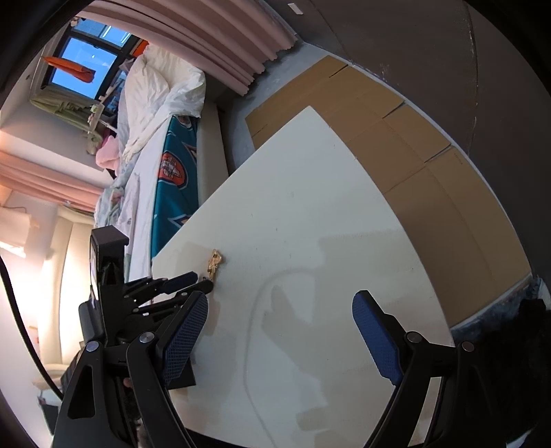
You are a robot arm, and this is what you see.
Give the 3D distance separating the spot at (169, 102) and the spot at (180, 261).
Approximately 97.5 centimeters.

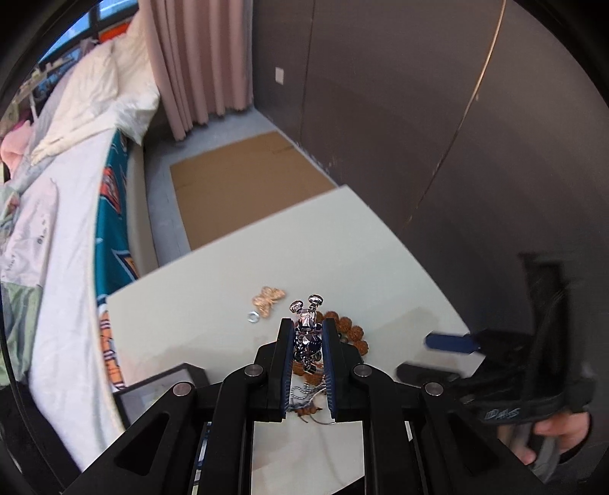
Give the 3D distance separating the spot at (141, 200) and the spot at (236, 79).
Approximately 104.8 centimeters.

